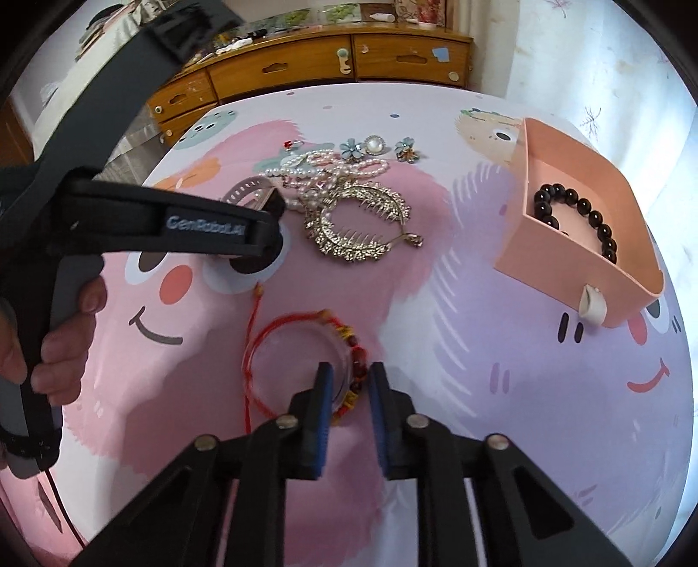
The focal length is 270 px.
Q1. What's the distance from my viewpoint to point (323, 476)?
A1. 110 millimetres

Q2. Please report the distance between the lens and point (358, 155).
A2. 214 millimetres

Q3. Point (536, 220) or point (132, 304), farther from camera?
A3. point (132, 304)

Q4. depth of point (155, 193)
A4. 56 millimetres

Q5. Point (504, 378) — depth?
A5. 122 millimetres

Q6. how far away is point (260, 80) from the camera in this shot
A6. 614 millimetres

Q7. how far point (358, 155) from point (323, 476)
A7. 241 millimetres

